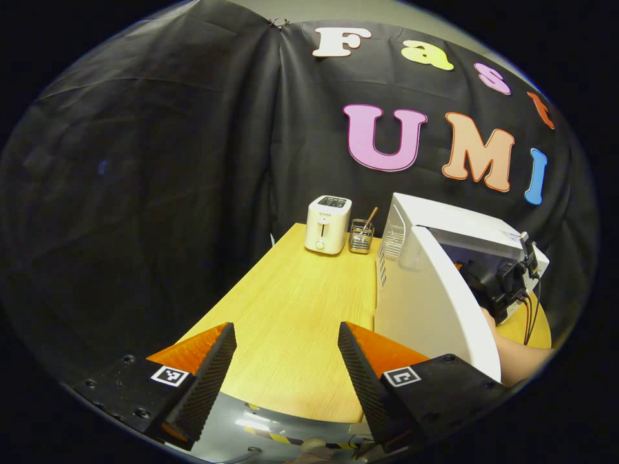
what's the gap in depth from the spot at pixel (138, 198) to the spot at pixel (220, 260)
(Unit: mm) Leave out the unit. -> 326
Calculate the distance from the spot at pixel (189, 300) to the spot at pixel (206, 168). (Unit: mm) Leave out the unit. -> 473
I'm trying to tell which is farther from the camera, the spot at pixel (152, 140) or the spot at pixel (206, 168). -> spot at pixel (206, 168)
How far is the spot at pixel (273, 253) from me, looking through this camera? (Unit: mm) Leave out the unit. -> 604
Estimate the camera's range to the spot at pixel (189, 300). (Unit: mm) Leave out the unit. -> 544
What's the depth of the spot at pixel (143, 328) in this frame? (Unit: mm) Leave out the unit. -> 374
